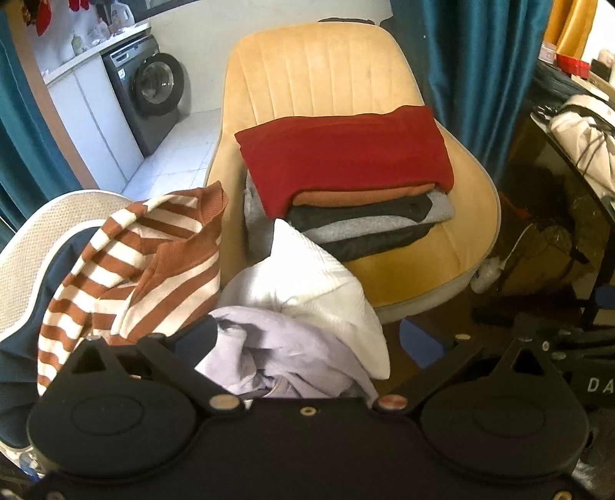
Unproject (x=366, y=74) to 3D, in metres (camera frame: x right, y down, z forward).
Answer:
(0.131, -0.397, 0.535)

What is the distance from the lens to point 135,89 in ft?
4.542

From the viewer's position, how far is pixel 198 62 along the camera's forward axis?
170.2cm

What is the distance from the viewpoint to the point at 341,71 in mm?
529

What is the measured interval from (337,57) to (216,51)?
68.30 inches

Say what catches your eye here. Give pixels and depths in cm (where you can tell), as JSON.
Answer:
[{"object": "brown-and-white striped sweater", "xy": [135, 265]}, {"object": "dark red knit", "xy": [342, 154], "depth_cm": 45.6}, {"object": "grey front-loading washing machine", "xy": [154, 89], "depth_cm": 161.0}, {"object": "white mesh-textured basket", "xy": [35, 246]}, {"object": "tan velvety armchair", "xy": [319, 73], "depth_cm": 52.5}, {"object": "crumpled pale lilac shirt", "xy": [269, 354]}]

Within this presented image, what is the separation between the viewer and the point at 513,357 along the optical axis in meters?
0.068

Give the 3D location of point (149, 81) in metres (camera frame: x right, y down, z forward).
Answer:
(-1.114, -1.214, 1.517)

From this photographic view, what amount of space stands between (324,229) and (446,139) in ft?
1.094

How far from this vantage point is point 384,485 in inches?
1.44

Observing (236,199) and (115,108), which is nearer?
(236,199)

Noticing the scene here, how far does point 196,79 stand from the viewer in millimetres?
1818

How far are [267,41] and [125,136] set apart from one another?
4.933ft

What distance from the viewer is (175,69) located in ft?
5.252

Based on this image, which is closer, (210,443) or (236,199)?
(210,443)

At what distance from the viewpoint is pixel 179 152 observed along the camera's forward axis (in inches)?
66.49

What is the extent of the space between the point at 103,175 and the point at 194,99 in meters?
1.060

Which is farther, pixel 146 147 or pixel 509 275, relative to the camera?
pixel 146 147
